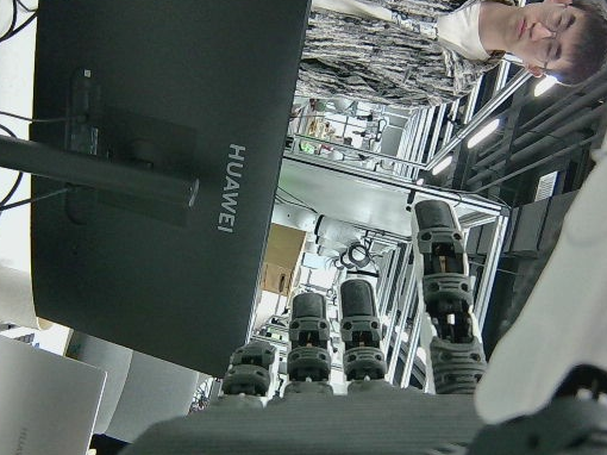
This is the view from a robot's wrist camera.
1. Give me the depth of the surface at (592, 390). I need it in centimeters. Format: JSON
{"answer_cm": 7.8}
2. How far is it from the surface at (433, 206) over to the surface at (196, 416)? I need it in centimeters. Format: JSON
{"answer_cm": 14.4}
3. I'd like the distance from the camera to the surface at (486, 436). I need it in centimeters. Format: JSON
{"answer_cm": 8.2}
